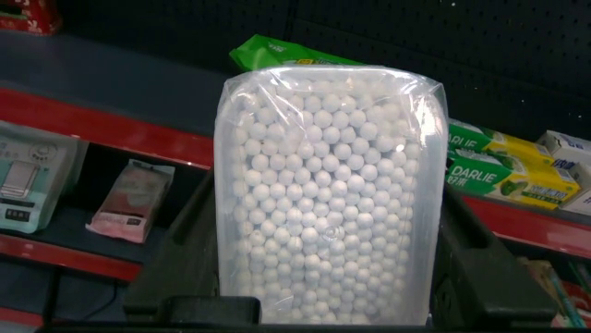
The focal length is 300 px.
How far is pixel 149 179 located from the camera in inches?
30.04

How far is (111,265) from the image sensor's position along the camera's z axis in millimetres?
660

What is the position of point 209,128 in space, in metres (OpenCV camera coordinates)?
(-0.102, -0.046, 0.358)

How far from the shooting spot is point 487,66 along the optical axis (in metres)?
0.570

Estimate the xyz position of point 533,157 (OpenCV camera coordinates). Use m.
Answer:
(0.317, -0.013, 0.401)

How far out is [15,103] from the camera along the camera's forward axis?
1.112 feet

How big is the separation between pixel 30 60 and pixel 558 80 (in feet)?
2.817

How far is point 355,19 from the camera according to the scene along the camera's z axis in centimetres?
54.7

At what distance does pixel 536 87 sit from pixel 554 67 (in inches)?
1.66

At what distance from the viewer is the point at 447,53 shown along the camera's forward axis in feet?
1.849

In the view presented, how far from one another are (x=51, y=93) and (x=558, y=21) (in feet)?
2.510

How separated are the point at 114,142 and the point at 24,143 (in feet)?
1.669

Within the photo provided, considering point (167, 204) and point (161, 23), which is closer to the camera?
point (161, 23)

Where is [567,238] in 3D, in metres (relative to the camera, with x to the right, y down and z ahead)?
(0.356, 0.092, 0.394)

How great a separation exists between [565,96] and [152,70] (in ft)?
2.458

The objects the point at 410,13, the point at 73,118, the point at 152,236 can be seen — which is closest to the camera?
the point at 73,118

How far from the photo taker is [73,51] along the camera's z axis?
0.412 m

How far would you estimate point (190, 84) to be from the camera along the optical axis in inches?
16.22

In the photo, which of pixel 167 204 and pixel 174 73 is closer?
pixel 174 73

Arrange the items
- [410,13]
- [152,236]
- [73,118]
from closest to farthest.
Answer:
[73,118]
[410,13]
[152,236]

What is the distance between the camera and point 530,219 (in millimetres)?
381

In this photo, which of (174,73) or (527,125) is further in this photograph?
(527,125)

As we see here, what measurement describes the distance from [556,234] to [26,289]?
1.246m
